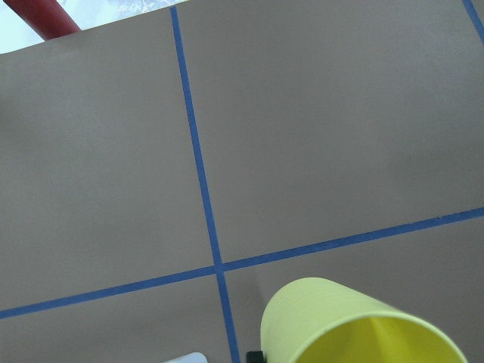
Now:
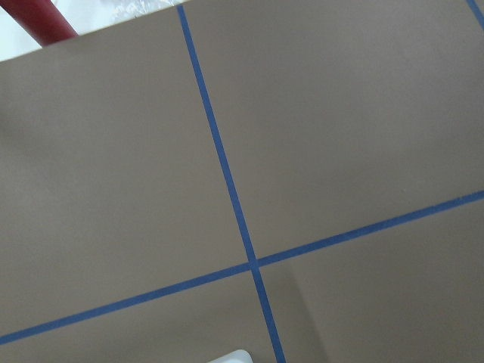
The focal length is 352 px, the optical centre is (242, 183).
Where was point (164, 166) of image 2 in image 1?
[142, 164]
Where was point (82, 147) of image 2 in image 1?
[67, 141]
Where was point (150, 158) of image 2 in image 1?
[129, 155]
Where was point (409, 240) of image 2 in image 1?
[380, 256]
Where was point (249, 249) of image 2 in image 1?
[215, 253]
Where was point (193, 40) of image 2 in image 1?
[183, 40]
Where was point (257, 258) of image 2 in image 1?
[223, 262]
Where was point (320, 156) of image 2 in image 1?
[296, 163]
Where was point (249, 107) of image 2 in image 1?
[230, 110]
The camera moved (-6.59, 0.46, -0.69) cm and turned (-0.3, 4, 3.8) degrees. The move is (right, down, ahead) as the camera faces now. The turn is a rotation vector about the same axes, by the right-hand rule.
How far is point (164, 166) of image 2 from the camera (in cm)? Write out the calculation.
Same point in image 1: (142, 164)
Lens distortion: small
Corrected for the turn = (142, 164) rotated by (0.3, -4, -3.8) degrees = (114, 169)
Shift in x = 114 - 164 = -50 px
Pixels from centre = 114 - 242 = -128 px
Depth = (focal length × move right - pixels from centre × move ahead) / shift = (352 × (-6.59) - (-128) × (-0.69)) / (-50) = (-2319.68 - 88.32) / (-50) = -2408 / (-50) = 48.2 cm
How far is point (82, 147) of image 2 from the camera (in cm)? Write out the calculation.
Same point in image 1: (67, 141)
Lens distortion: small
Corrected for the turn = (67, 141) rotated by (0.3, -4, -3.8) degrees = (32, 150)
Shift in x = 32 - 82 = -50 px
Pixels from centre = 32 - 242 = -210 px
Depth = (focal length × move right - pixels from centre × move ahead) / shift = (352 × (-6.59) - (-210) × (-0.69)) / (-50) = (-2319.68 - 144.9) / (-50) = -2464.58 / (-50) = 49.3 cm
